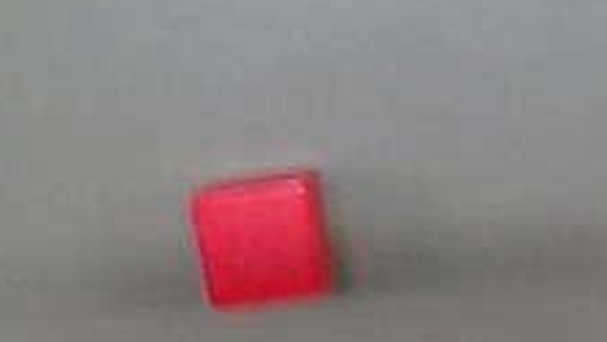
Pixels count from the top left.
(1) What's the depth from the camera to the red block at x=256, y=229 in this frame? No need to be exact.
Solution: About 431 millimetres.
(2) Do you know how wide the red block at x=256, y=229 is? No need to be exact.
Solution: About 51 millimetres.
